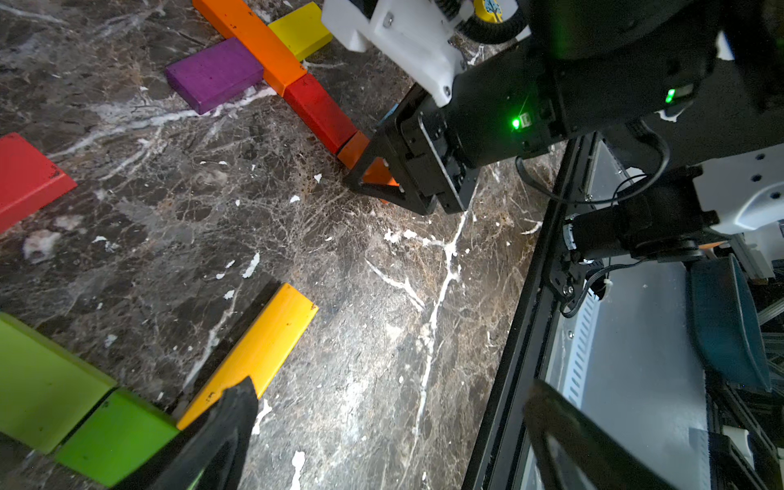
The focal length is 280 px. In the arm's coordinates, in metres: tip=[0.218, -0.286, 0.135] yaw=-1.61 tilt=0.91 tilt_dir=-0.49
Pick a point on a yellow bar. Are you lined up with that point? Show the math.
Yellow bar: at (259, 353)
Going straight down, the gripper lands at: (302, 363)
Offset right in the picture ≈ -0.030 m
Offset up in the picture ≈ 0.008 m
Picture right, in the arm's axes = (cos(yaw), sin(yaw)) = (cos(-1.61), sin(-1.61)) = (-0.039, -0.999)
Picture up, in the arm's axes = (-sin(yaw), cos(yaw)) = (0.999, -0.039)
Move = offset right * picture right + offset up * picture up = -0.030 * (-0.039, -0.999) + 0.008 * (0.999, -0.039) = (0.009, 0.030) m
New position = tip + move = (0.218, -0.286) + (0.009, 0.030) = (0.227, -0.256) m
Distance to move = sqrt(0.009^2 + 0.030^2) = 0.031 m
Lined up (within 0.02 m)? 0.031 >= 0.02, so no
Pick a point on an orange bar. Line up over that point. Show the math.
Orange bar: at (270, 56)
Going straight down, the gripper lands at: (302, 363)
Offset right in the picture ≈ -0.050 m
Offset up in the picture ≈ 0.217 m
Picture right, in the arm's axes = (cos(yaw), sin(yaw)) = (cos(-1.61), sin(-1.61)) = (-0.039, -0.999)
Picture up, in the arm's axes = (-sin(yaw), cos(yaw)) = (0.999, -0.039)
Move = offset right * picture right + offset up * picture up = -0.050 * (-0.039, -0.999) + 0.217 * (0.999, -0.039) = (0.219, 0.041) m
New position = tip + move = (0.218, -0.286) + (0.219, 0.041) = (0.437, -0.245) m
Distance to move = sqrt(0.219^2 + 0.041^2) = 0.223 m
Lined up to begin with (within 0.02 m)? 0.223 >= 0.02, so no
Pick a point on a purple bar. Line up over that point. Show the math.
Purple bar: at (210, 77)
Going straight down, the gripper lands at: (302, 363)
Offset right in the picture ≈ -0.085 m
Offset up in the picture ≈ 0.181 m
Picture right, in the arm's axes = (cos(yaw), sin(yaw)) = (cos(-1.61), sin(-1.61)) = (-0.039, -0.999)
Picture up, in the arm's axes = (-sin(yaw), cos(yaw)) = (0.999, -0.039)
Move = offset right * picture right + offset up * picture up = -0.085 * (-0.039, -0.999) + 0.181 * (0.999, -0.039) = (0.184, 0.078) m
New position = tip + move = (0.218, -0.286) + (0.184, 0.078) = (0.402, -0.208) m
Distance to move = sqrt(0.184^2 + 0.078^2) = 0.200 m
Lined up to begin with (within 0.02 m)? 0.200 >= 0.02, so no
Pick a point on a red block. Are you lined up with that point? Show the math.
Red block: at (306, 96)
Going straight down, the gripper lands at: (302, 363)
Offset right in the picture ≈ -0.019 m
Offset up in the picture ≈ 0.195 m
Picture right, in the arm's axes = (cos(yaw), sin(yaw)) = (cos(-1.61), sin(-1.61)) = (-0.039, -0.999)
Picture up, in the arm's axes = (-sin(yaw), cos(yaw)) = (0.999, -0.039)
Move = offset right * picture right + offset up * picture up = -0.019 * (-0.039, -0.999) + 0.195 * (0.999, -0.039) = (0.196, 0.011) m
New position = tip + move = (0.218, -0.286) + (0.196, 0.011) = (0.414, -0.275) m
Distance to move = sqrt(0.196^2 + 0.011^2) = 0.196 m
Lined up (within 0.02 m)? 0.196 >= 0.02, so no
